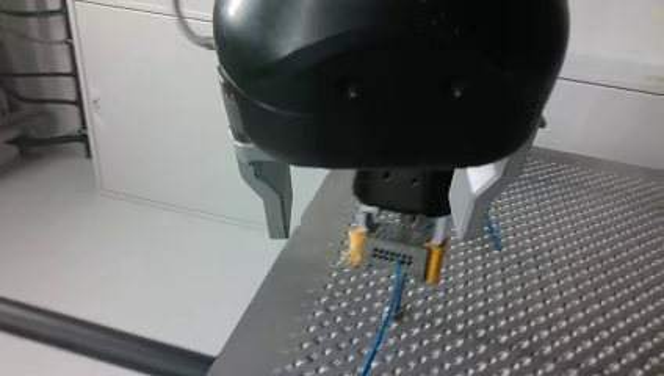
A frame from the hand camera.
How far is the surface at (86,256) from me, looking through this camera? A rough figure will do. Say it as you would aloud.
Answer: one hundred fifty-one centimetres
distance from camera to the surface at (614,242)? A rough figure will do. Say it as you would aloud.
Answer: sixty-one centimetres
Where along the depth axis is the surface at (129,347), counting from the camera? A rough figure will do. Say it as you would aloud.
Answer: forty-two centimetres
Tell me how far into the scene the surface at (196,163) sits, measured from the camera. A rough figure will do. Say it as you would aloud.
Answer: one hundred sixty-three centimetres
Checking: how far is the surface at (614,242) from the surface at (151,58)? A rough figure will do. Say it as you would aloud.
Answer: one hundred thirty-five centimetres
What's the depth to the surface at (509,191)? A rough figure will do. Say it as you would aloud.
Answer: seventy-one centimetres
Tell me how far it is between the surface at (129,347) and the surface at (509,191). A rough figure will do. Say it as you would aloud.
Answer: fifty-four centimetres
Estimate the distance that separates the surface at (86,256) and the surface at (196,163). A rough figure will do. Say it as you would aloud.
Answer: forty-five centimetres
